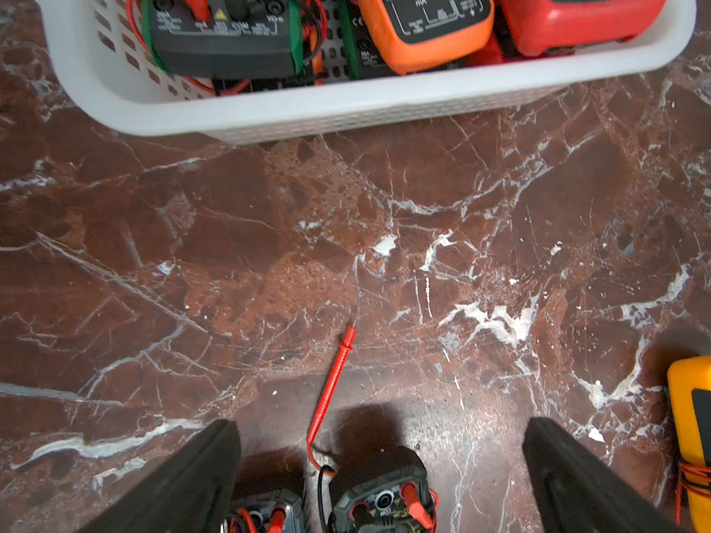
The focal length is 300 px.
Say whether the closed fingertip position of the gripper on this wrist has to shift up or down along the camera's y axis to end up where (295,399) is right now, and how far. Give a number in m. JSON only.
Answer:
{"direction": "down", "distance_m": 0.049}

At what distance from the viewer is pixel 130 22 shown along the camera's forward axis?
17.4cm

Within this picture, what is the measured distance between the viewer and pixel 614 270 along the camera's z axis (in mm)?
262

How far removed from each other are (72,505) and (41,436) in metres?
0.051

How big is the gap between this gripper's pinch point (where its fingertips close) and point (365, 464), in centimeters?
13.9

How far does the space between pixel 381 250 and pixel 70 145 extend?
25.0cm

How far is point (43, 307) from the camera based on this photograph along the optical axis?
23.9 centimetres

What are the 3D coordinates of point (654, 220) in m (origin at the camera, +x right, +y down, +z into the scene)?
(0.292, -0.042, 0.267)

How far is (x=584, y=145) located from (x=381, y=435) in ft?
1.016

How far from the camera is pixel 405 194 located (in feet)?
0.842

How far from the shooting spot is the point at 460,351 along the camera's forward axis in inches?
9.88

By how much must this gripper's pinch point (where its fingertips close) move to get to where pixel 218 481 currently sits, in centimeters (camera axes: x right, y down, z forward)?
(-4.7, 0.7, -0.6)

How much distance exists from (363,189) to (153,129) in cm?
14.8

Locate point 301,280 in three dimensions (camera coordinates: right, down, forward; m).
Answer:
(-0.042, 0.011, 0.249)

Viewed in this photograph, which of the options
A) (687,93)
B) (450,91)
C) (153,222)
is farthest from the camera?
(687,93)

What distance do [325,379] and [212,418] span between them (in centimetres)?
8.9

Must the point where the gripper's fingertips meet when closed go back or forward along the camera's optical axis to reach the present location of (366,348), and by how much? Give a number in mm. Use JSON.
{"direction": "forward", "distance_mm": 153}

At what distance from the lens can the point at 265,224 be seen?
250mm

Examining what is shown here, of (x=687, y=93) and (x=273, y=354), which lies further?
(x=687, y=93)

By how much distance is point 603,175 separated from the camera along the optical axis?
10.51 inches

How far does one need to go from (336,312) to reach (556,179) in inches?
9.15

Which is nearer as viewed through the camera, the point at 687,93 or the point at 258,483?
the point at 258,483

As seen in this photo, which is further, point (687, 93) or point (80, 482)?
point (687, 93)

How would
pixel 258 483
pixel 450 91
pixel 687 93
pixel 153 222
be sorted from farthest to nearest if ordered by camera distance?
pixel 687 93 → pixel 153 222 → pixel 258 483 → pixel 450 91

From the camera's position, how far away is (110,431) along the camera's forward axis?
236 mm

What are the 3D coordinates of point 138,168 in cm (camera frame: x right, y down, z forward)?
(-16.7, -7.2, 24.8)

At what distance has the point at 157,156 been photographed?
0.249 m
